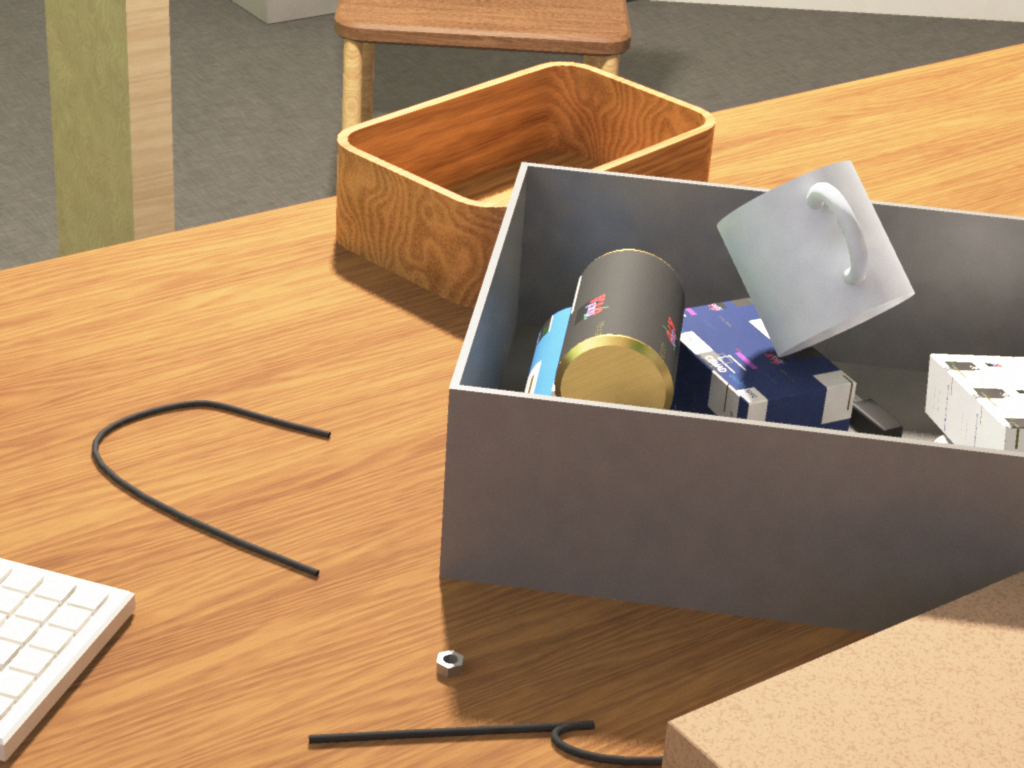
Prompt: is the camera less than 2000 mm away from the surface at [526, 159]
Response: Yes

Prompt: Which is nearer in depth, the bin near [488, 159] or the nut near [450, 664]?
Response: The nut

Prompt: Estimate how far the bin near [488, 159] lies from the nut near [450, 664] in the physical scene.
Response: About 626 mm

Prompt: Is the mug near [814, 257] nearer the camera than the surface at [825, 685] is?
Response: No

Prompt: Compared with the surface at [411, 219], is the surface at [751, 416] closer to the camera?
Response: Yes

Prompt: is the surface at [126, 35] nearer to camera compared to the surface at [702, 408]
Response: No

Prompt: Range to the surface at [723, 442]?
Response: About 1018 mm

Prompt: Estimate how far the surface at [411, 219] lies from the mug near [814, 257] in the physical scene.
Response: About 350 mm

